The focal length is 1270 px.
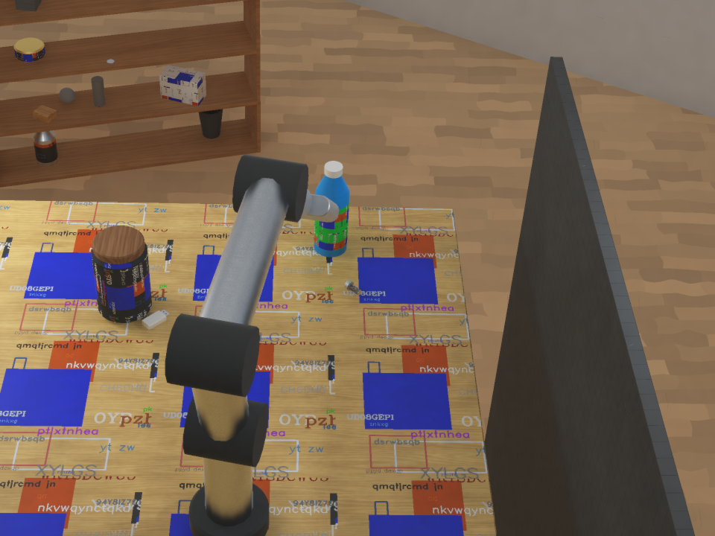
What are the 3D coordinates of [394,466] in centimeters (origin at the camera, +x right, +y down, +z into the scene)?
(5.3, 28.6, 182.6)

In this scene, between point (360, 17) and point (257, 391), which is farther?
point (360, 17)

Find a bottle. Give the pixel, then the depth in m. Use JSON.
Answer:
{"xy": [336, 231], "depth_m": 2.125}

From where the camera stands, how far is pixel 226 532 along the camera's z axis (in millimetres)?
1683

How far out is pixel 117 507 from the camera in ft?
5.737

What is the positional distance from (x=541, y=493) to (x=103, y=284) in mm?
793

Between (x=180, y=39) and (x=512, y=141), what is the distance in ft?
3.628

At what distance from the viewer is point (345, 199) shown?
2.091 metres

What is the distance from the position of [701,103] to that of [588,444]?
269.0 centimetres

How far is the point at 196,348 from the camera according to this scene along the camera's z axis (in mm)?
1422

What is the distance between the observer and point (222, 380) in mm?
1425

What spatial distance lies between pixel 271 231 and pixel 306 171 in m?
0.164

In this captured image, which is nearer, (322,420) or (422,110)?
(322,420)

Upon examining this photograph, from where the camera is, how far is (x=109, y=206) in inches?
88.06

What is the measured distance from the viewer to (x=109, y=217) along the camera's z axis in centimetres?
221.4

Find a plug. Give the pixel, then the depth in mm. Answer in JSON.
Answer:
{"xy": [155, 319], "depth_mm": 2015}

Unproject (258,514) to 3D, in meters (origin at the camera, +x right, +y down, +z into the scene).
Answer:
(-0.134, 0.332, 1.708)

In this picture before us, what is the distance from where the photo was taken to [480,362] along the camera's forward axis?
3.320 metres

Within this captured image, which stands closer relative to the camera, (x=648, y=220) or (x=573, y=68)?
(x=648, y=220)
